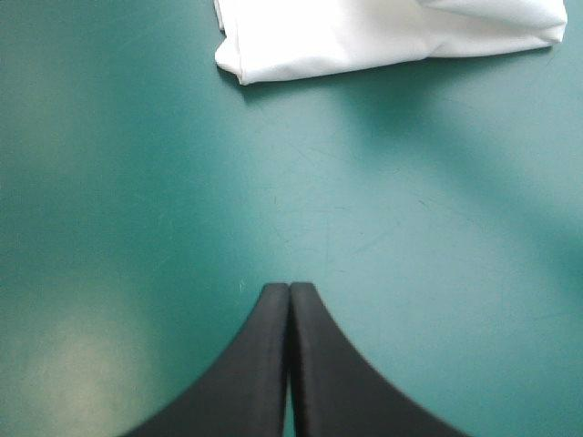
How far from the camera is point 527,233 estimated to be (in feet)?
1.104

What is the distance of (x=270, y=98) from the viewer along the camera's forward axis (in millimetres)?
360

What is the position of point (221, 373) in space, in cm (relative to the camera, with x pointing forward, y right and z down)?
(7.6, -1.1, 3.0)

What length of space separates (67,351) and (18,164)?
14.5 cm

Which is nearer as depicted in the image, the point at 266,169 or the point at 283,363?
the point at 283,363

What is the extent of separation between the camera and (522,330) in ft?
1.048

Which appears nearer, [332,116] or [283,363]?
[283,363]

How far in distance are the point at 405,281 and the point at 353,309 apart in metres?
0.043

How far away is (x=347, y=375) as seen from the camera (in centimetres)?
7.5

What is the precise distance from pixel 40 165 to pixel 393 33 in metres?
0.292

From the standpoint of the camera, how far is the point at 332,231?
334 millimetres

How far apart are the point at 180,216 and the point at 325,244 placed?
11.0 cm

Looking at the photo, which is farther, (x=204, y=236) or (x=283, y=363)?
(x=204, y=236)

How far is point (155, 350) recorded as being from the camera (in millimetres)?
312

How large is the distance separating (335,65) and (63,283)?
0.262 metres

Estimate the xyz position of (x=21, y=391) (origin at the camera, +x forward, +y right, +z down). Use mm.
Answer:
(304, -178, 131)

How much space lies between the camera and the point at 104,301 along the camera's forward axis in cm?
32.0

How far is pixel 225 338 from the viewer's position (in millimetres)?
315

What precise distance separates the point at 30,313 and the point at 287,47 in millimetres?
273

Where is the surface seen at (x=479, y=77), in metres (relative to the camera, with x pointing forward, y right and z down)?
(0.368, 0.155, -0.096)

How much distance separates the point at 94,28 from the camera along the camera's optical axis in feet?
1.228
